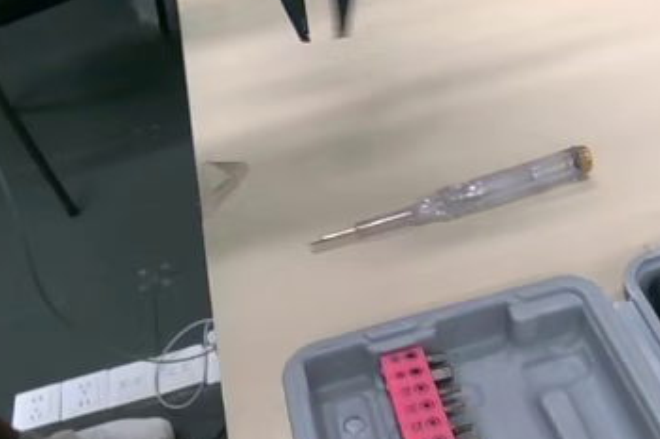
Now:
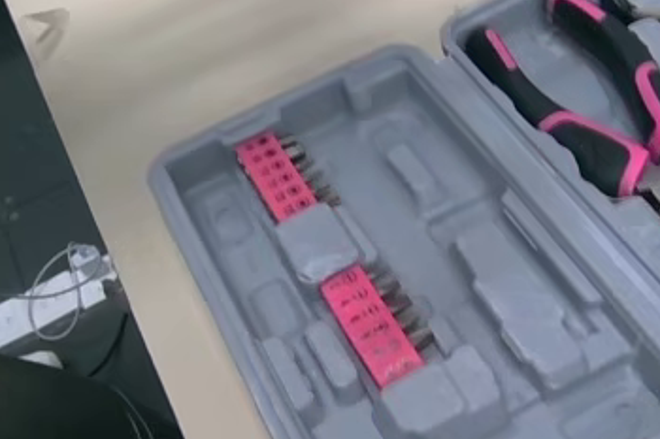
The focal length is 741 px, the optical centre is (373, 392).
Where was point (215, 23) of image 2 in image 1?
[388, 203]
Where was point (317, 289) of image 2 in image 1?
out of view
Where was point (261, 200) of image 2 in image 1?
[395, 422]
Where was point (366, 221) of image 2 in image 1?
out of view
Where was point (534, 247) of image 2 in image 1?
out of view
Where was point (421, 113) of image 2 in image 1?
[587, 357]
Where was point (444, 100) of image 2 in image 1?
[616, 352]
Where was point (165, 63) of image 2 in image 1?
[328, 236]
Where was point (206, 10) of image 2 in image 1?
[381, 187]
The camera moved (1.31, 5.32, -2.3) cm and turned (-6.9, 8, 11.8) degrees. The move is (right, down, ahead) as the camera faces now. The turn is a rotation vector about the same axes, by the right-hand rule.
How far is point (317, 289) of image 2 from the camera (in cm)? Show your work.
Match in image 1: out of view, so can't triangulate
Depth by eye ≈ 24.9 cm
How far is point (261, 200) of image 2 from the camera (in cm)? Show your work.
Match in image 1: (395, 422)
Lens distortion: small
With the camera's turn undone = (395, 422) rotated by (6.9, -8, -11.8) degrees = (288, 339)
Parallax in y = 339 - 200 = 139 px
Pixels from centre = 339 - 392 = -53 px
Depth = (focal length · move down - pixels from centre · move ahead) / parallax = (741 · 5.32 - (-53) · (-2.3)) / 139 = (3942.12 - 121.9) / 139 = 3820.22 / 139 = 27.5 cm
